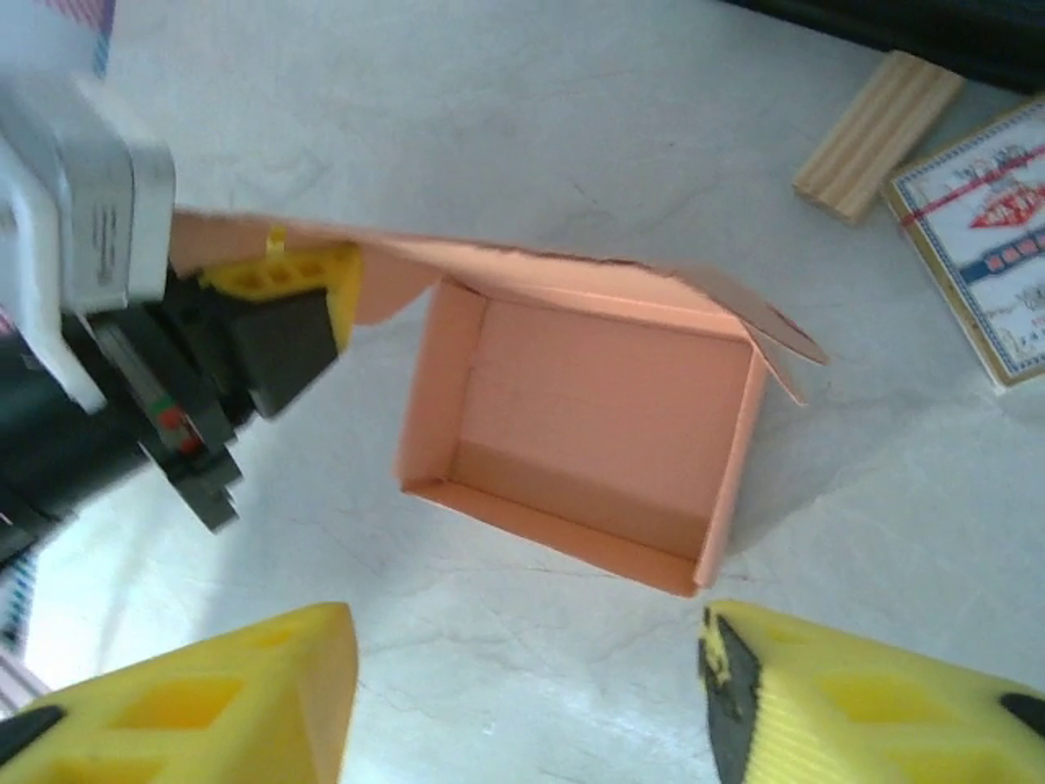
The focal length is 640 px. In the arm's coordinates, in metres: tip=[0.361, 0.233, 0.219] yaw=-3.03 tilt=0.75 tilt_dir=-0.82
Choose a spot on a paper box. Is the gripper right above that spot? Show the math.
Paper box: pixel (585, 396)
Spot straight below the gripper: (763, 527)
Error right in the picture ≈ -0.078 m
Error up in the picture ≈ 0.061 m
Picture right, in the arm's axes = (cos(yaw), sin(yaw)) = (cos(-3.03), sin(-3.03)) = (-0.994, -0.111)
Picture up, in the arm's axes = (-sin(yaw), cos(yaw)) = (0.111, -0.994)
Move = error right × picture right + error up × picture up = -0.078 × (-0.994, -0.111) + 0.061 × (0.111, -0.994) = (0.084, -0.052) m
Target = tip + move = (0.361, 0.233) + (0.084, -0.052) = (0.445, 0.181) m
Length of the move = √(0.084² + (-0.052)²) = 0.099 m
Lined up (within 0.02 m)? 0.099 ≥ 0.02, so no
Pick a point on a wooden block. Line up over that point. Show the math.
Wooden block: pixel (908, 90)
Spot straight below the gripper: (763, 527)
Error right in the picture ≈ 0.066 m
Error up in the picture ≈ 0.166 m
Picture right, in the arm's axes = (cos(yaw), sin(yaw)) = (cos(-3.03), sin(-3.03)) = (-0.994, -0.111)
Picture up, in the arm's axes = (-sin(yaw), cos(yaw)) = (0.111, -0.994)
Move = error right × picture right + error up × picture up = 0.066 × (-0.994, -0.111) + 0.166 × (0.111, -0.994) = (-0.047, -0.172) m
Target = tip + move = (0.361, 0.233) + (-0.047, -0.172) = (0.314, 0.061) m
Length of the move = √((-0.047)² + (-0.172)²) = 0.178 m
Lined up before moving (within 0.02 m)? 0.178 ≥ 0.02, so no
